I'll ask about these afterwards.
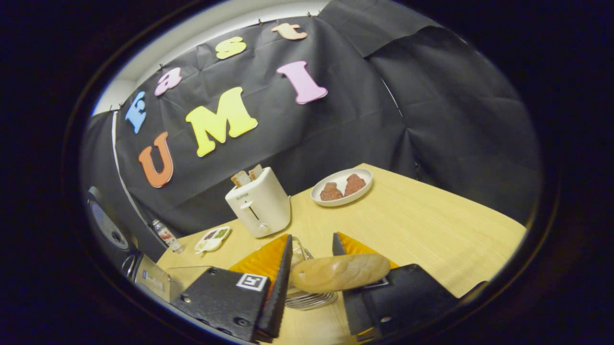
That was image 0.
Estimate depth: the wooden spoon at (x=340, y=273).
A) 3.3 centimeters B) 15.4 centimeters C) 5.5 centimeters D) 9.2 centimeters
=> C
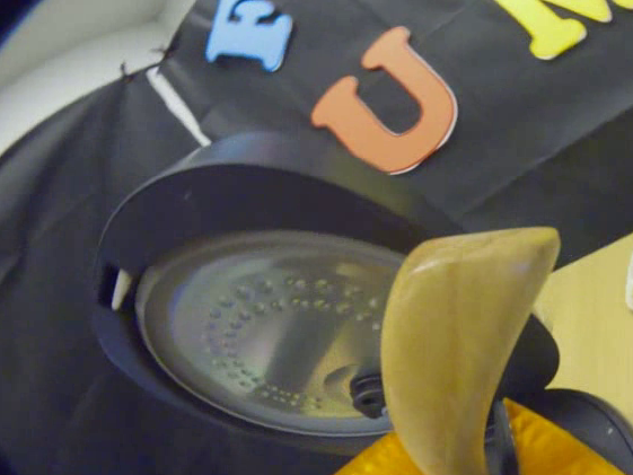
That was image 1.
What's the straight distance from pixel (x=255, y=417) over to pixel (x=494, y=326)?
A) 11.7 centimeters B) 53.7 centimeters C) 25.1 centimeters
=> C
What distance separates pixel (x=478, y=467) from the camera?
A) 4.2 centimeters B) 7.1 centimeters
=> B
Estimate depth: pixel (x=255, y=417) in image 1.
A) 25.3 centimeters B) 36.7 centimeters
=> A
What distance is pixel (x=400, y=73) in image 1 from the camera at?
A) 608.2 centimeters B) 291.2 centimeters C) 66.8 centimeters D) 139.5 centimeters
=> C
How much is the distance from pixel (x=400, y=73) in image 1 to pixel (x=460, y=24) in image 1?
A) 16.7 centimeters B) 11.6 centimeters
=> A
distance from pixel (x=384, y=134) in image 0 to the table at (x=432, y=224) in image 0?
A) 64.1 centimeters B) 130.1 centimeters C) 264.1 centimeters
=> A
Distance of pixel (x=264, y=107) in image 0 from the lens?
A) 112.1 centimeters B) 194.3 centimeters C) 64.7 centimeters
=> C
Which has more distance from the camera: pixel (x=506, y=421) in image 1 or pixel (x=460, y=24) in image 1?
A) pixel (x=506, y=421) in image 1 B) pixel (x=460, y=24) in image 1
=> B
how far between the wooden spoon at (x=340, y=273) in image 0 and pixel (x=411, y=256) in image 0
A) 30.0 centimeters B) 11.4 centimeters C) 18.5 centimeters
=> C
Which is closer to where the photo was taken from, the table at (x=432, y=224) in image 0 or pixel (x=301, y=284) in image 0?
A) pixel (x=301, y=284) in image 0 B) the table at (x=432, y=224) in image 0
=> A
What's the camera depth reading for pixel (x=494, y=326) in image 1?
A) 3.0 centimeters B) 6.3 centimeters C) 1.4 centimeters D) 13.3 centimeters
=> B
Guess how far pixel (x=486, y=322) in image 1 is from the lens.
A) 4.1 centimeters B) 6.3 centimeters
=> B
